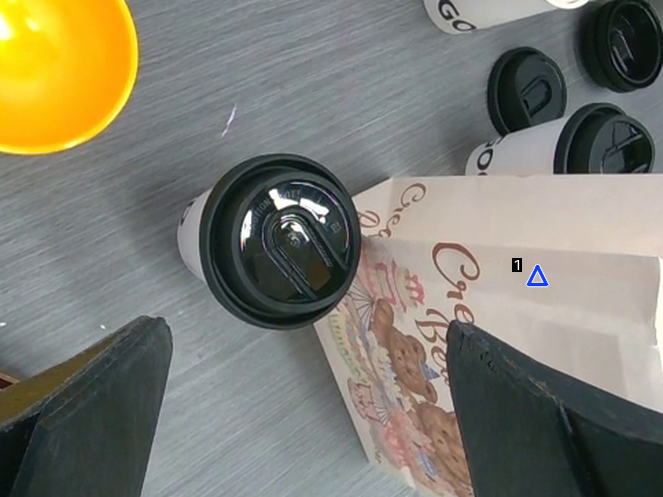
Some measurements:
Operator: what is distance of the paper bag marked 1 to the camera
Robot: Around 200 millimeters
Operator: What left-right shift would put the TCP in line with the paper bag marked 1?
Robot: Right: 85 millimeters
